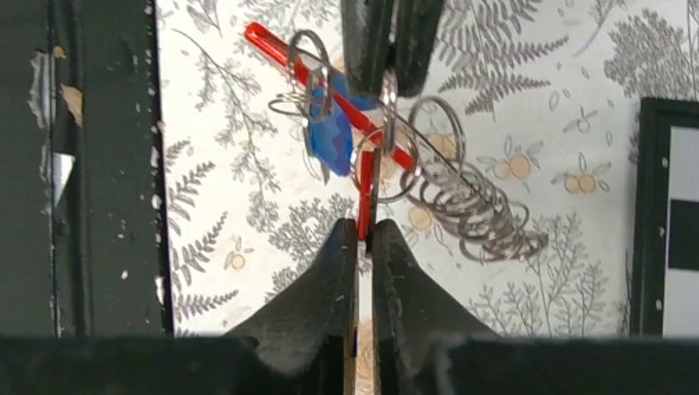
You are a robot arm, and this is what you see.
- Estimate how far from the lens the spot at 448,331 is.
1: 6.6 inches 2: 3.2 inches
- 2
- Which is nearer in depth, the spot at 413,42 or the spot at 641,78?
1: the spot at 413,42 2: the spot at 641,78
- 1
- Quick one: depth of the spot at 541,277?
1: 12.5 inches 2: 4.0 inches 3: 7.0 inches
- 1
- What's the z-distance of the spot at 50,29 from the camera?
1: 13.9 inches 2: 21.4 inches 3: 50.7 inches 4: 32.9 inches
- 1
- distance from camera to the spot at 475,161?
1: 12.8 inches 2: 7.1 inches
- 1
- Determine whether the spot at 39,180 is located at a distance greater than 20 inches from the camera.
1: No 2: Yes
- 1
